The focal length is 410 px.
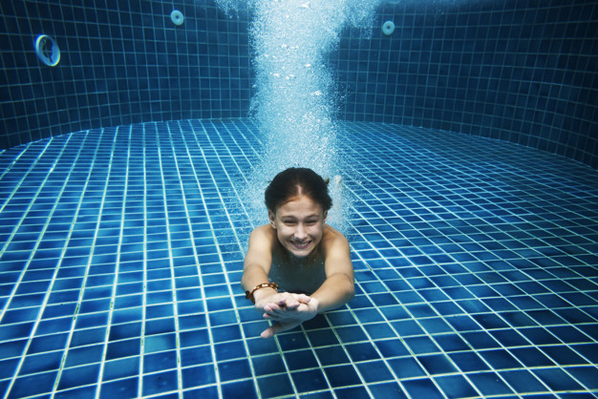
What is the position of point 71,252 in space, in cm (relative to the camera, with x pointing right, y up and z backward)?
(-140, -32, -251)

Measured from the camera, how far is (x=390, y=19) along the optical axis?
20.3 feet

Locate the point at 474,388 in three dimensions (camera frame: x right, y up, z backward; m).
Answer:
(0.67, -0.72, -1.56)

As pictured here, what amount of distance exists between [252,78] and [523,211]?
4650mm

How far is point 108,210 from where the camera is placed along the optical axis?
3127 mm

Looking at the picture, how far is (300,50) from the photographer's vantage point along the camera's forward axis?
7289 mm

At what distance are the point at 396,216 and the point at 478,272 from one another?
2.93 feet

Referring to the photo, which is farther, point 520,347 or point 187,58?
point 187,58

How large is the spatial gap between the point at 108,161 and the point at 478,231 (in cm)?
359

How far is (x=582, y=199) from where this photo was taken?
3.59 m

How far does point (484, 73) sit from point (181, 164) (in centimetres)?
429

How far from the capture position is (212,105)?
654 cm

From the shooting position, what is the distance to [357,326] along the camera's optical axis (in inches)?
75.7

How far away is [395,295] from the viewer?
219 cm

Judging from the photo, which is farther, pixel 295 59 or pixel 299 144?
pixel 295 59

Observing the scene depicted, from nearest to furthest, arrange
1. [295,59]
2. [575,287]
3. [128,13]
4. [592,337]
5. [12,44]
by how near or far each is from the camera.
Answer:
[592,337], [575,287], [12,44], [128,13], [295,59]

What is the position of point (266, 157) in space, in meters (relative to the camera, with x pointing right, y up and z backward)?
(-0.37, 0.49, -4.69)

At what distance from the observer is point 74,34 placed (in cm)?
509

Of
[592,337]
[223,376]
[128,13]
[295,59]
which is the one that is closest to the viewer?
[223,376]

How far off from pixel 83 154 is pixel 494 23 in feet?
17.8

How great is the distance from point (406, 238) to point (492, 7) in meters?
4.31

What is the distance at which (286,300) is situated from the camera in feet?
4.04

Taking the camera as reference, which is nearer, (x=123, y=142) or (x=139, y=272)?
(x=139, y=272)
